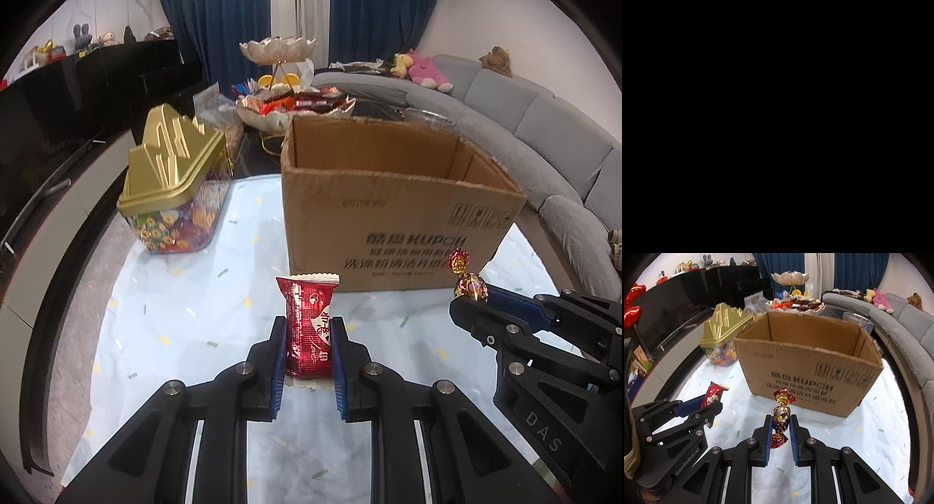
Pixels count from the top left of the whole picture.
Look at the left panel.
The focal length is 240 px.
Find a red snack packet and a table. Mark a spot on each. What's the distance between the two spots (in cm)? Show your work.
Red snack packet: at (310, 322), depth ≈ 10.8 cm
Table: at (175, 310), depth ≈ 25.0 cm
Offset in the image plane ≈ 16.2 cm
Depth offset = 25.0 - 10.8 = 14.2 cm
Straight-line distance = √(offset in the image plane² + depth offset²) = √(16.2² + 14.2²) = 21.5 cm
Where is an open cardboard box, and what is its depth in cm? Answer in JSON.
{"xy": [389, 217], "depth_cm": 17.6}
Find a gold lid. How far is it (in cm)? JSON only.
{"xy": [175, 182], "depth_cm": 23.8}
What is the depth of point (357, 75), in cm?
144.3
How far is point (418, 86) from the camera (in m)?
1.49
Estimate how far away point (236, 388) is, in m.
0.07
